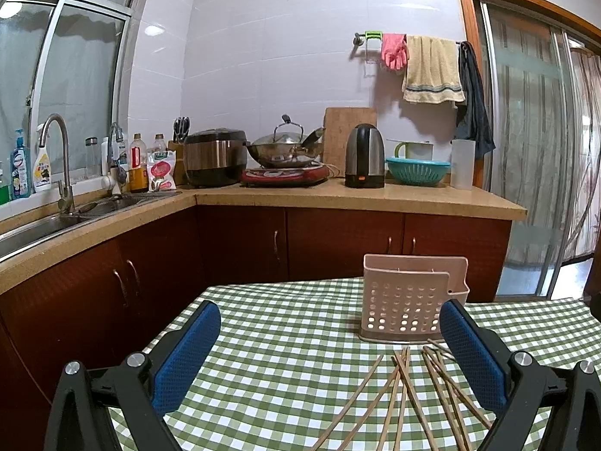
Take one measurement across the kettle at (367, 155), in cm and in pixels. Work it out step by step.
Actual span ~ 14.3 cm
Edge pixels: (345, 155), (384, 155)
Apparent span = 384 - 345 = 39 px
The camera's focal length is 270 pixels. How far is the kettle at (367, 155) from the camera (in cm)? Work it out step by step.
Distance = focal length * actual span / apparent span = 270 * 14.3 / 39 = 99.0 cm
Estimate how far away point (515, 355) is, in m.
0.065
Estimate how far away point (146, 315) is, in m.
0.628
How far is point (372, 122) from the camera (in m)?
1.209
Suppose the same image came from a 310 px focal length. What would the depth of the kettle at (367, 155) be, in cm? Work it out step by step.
Distance = focal length * actual span / apparent span = 310 * 14.3 / 39 = 113.7 cm
